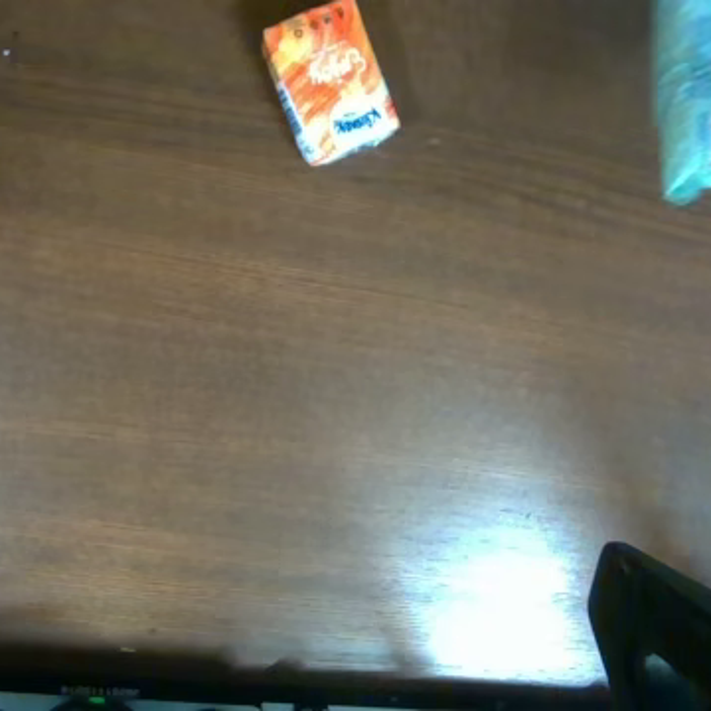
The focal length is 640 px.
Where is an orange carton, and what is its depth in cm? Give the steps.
Location: (320, 56)
Endpoints: (281, 100), (377, 65)
Apparent span = sqrt((377 - 281)^2 + (100 - 65)^2) = 102 px
True span ≈ 5.5 cm
Depth = focal length * true span / apparent span = 640 * 5.5 / 102 = 34.5 cm
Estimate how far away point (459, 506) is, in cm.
41.7
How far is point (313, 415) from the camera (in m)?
0.394
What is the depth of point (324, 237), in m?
0.381
